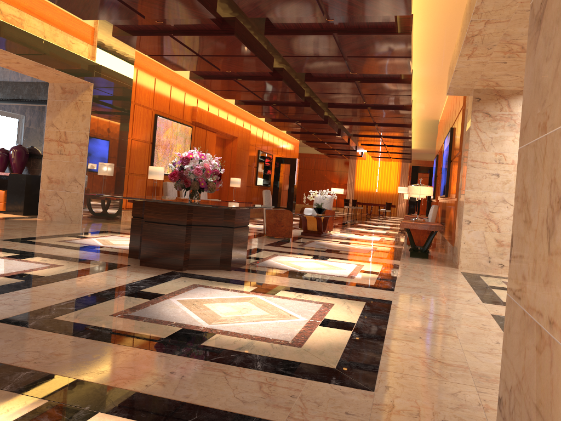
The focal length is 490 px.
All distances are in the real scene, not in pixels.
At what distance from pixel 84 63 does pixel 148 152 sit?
3018 millimetres

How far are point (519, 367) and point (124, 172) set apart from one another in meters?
9.99

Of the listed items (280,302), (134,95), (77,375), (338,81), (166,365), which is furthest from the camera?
(134,95)

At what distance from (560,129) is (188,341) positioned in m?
2.28

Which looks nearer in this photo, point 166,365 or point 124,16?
point 166,365

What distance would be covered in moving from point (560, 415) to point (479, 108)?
6.75m

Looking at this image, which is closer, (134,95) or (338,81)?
(338,81)

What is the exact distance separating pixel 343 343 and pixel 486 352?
943 mm

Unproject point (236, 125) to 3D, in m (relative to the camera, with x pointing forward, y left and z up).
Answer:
(16.78, 1.52, 2.27)

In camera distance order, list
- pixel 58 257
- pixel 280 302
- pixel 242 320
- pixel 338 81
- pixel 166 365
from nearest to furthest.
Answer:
1. pixel 166 365
2. pixel 242 320
3. pixel 280 302
4. pixel 58 257
5. pixel 338 81

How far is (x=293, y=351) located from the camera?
287 centimetres

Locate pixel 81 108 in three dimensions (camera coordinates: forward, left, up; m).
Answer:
(9.50, 3.90, 1.62)

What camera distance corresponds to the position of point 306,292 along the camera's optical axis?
4647 millimetres

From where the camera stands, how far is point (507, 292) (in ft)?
6.51

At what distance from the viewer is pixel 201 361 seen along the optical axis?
259cm

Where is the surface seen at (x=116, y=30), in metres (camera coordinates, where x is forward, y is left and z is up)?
(8.03, 2.70, 2.65)

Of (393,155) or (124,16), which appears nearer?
(124,16)

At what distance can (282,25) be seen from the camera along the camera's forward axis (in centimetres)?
712

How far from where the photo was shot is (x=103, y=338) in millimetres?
2825

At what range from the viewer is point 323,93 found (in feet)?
36.6

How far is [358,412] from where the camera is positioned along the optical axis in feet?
6.98

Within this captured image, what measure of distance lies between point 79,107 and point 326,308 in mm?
7446

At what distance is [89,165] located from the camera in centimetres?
952
